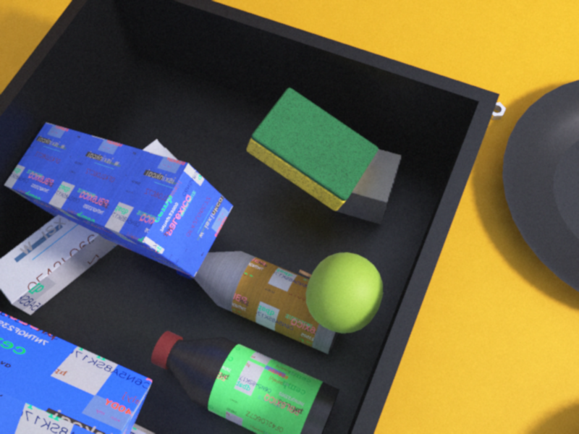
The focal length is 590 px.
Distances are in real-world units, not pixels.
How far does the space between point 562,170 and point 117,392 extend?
0.470 metres

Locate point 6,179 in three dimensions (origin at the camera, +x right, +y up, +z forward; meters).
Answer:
(-0.262, 0.035, 0.549)

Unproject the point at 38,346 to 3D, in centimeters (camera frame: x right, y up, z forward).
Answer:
(-17.4, -9.0, 41.0)

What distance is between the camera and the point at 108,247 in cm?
57.6

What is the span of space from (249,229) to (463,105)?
23.2 cm

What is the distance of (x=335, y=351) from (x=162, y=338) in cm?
15.4

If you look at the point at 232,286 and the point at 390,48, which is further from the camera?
the point at 390,48

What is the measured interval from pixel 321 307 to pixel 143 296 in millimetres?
201

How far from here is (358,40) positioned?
2.230 ft

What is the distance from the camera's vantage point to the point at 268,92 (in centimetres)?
62.7

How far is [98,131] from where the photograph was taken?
25.21 inches

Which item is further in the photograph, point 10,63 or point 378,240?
point 10,63

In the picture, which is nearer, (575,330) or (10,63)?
(575,330)

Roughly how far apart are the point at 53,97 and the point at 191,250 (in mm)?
221

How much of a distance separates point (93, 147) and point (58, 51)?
0.360 ft

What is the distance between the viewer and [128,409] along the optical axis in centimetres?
39.1

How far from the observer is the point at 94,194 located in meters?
0.485

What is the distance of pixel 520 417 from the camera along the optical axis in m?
0.509

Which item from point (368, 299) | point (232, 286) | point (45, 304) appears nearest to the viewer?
point (368, 299)

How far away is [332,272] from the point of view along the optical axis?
447mm

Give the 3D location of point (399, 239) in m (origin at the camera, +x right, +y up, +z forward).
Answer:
(0.108, -0.022, 0.576)

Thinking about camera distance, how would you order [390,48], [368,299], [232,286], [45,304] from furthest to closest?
[390,48]
[45,304]
[232,286]
[368,299]

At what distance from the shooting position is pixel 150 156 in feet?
1.567
